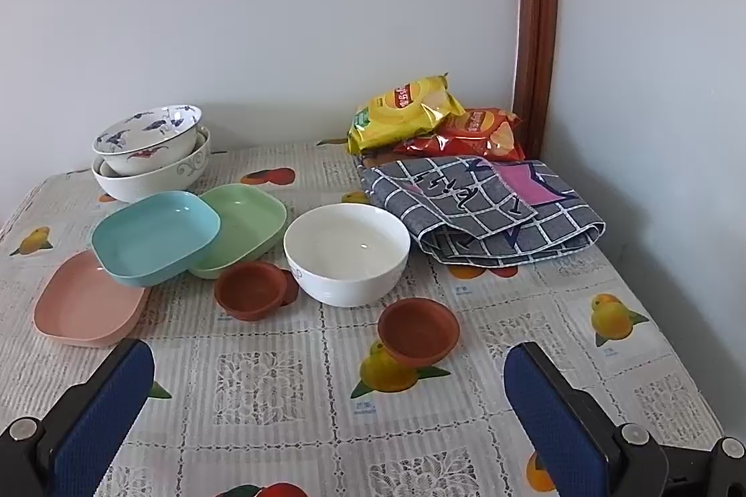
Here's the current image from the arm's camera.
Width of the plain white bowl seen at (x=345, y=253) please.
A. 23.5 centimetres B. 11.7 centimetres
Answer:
B.
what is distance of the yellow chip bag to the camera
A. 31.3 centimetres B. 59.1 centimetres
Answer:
B.
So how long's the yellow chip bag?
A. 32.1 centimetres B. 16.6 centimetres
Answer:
B.
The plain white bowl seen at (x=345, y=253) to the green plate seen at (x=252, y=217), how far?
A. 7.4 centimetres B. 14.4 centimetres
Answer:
B.
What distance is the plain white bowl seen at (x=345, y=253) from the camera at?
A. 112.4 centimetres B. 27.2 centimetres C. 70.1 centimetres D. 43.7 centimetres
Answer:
D.
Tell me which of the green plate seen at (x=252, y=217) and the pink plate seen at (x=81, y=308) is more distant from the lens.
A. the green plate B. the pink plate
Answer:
A.
